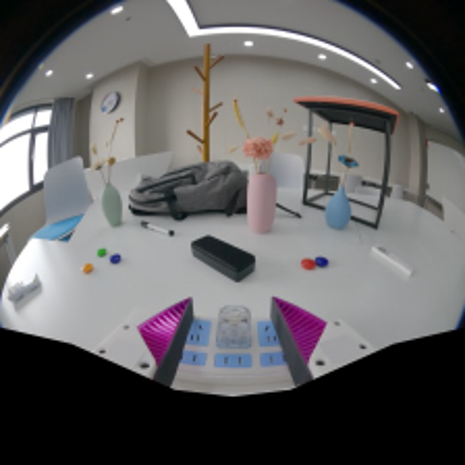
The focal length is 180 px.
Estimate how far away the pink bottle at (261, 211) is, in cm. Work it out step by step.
Physical span ≈ 14.6 cm
Edge pixels: (261, 175), (261, 231)
Span in the image = 231 - 175 = 56 px
Depth = focal length × physical span / span in the image = 180 × 14.6 / 56 = 46.9 cm
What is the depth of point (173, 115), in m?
2.200
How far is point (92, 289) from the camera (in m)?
0.253
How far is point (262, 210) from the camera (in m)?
0.457
